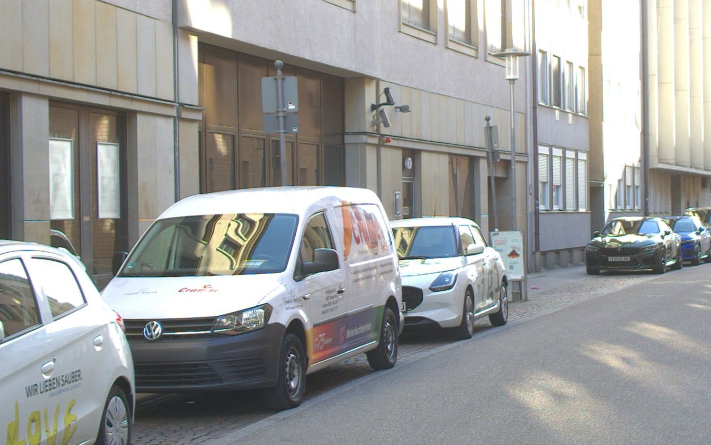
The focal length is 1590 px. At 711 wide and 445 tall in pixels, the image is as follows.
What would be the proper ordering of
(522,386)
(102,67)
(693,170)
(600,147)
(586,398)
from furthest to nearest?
(693,170), (600,147), (102,67), (522,386), (586,398)

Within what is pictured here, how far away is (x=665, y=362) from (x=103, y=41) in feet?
22.9

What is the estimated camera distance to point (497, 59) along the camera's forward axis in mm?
34923

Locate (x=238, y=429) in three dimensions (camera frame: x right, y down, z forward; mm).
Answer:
(-870, 1527, 11758)

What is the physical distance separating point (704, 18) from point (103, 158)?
5060 centimetres

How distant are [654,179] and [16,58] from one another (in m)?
40.6

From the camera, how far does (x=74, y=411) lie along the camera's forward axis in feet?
28.9

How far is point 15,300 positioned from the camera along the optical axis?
29.2 ft

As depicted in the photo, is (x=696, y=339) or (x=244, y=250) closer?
(x=244, y=250)

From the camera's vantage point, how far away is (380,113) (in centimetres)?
2763

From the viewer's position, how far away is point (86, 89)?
1696 cm

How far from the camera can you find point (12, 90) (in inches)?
608

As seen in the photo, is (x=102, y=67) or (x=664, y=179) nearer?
(x=102, y=67)

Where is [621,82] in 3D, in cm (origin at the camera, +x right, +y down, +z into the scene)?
(816, -426, 4846)

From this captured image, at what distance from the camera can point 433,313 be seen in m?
18.5

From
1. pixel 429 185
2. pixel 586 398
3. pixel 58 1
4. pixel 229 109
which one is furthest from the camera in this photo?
pixel 429 185

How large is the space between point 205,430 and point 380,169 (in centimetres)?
1611

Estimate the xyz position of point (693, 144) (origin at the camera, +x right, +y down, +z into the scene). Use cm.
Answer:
(1313, -301, 6143)

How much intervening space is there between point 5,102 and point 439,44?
1609cm

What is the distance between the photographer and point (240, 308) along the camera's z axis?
40.0 ft

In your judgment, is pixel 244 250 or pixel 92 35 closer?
pixel 244 250

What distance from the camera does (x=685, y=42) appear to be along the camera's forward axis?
5798cm

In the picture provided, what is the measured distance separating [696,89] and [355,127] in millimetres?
36417
